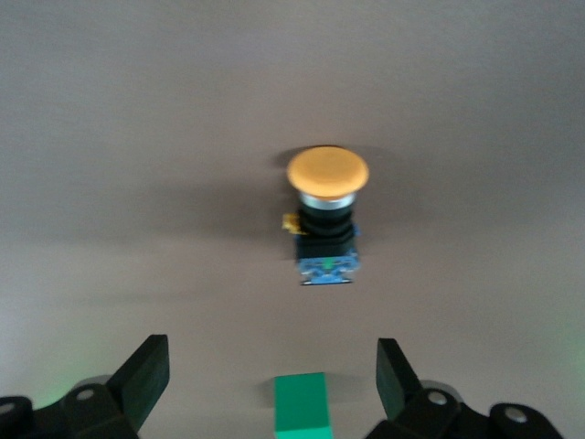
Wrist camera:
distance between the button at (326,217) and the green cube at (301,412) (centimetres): 21
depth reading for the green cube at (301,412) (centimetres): 31
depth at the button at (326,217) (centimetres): 19
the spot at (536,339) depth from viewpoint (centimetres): 32
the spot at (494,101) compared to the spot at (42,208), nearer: spot at (494,101)
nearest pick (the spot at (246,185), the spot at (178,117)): spot at (178,117)
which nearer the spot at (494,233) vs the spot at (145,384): spot at (145,384)
